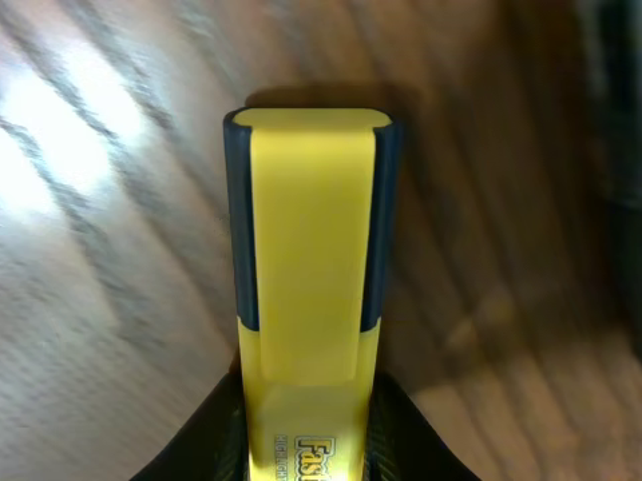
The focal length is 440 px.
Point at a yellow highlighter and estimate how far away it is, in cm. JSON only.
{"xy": [309, 155], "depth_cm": 5.8}
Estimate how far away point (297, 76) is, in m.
0.063
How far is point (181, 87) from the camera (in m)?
0.064
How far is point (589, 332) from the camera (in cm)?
9.0
